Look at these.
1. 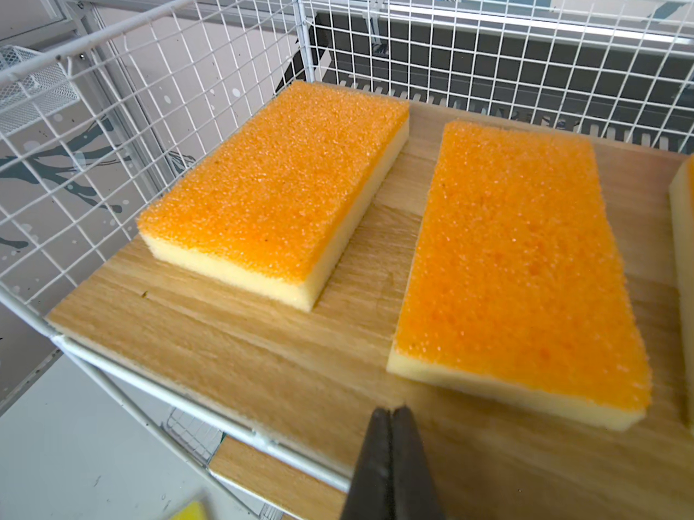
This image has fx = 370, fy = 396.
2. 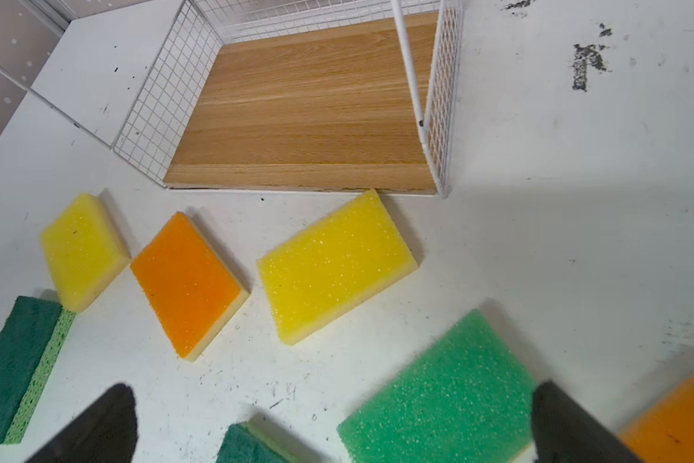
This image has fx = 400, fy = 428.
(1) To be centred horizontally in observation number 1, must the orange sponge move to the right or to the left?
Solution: left
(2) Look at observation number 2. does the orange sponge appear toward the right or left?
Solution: left
